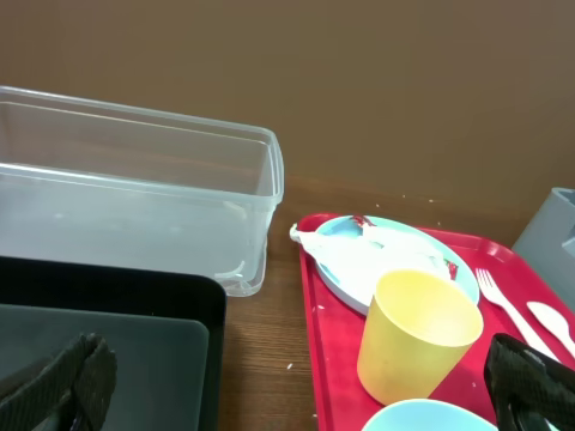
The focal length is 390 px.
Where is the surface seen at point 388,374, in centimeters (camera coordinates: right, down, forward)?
(7.0, 10.9, 26.3)

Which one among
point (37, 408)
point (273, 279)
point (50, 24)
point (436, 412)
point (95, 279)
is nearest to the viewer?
point (37, 408)

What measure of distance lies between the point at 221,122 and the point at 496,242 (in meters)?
0.421

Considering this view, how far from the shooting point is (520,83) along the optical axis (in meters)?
0.564

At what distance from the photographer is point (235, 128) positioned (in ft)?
1.496

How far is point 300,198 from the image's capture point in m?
0.561

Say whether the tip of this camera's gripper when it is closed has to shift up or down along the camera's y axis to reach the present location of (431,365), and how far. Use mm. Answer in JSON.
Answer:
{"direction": "down", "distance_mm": 64}

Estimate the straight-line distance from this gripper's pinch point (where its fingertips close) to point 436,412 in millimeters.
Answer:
190

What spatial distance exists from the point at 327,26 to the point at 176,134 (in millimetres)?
253

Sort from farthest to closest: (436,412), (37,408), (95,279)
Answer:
1. (95,279)
2. (436,412)
3. (37,408)

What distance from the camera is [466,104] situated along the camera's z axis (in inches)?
22.76

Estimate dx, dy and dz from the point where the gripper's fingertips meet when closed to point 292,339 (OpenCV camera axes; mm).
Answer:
(3, 71, 233)

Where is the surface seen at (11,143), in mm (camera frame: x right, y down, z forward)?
(-316, -83, 451)

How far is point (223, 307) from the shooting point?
0.302m

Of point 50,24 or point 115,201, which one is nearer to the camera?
point 115,201

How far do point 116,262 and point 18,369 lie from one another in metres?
0.110

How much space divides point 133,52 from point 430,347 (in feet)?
1.701

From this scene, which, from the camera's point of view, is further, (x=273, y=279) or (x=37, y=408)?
(x=273, y=279)

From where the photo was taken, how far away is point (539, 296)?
1.451 feet

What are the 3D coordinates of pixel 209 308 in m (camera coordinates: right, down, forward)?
(-0.063, 0.075, 0.314)

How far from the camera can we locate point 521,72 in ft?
1.826

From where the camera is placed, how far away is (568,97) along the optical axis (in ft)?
1.892

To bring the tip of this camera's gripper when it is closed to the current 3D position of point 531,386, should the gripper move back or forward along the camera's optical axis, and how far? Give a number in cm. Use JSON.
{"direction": "back", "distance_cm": 2.1}

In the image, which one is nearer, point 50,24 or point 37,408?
point 37,408

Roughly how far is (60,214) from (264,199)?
0.165m

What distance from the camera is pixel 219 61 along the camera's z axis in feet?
1.776

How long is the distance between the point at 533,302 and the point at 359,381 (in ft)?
0.837
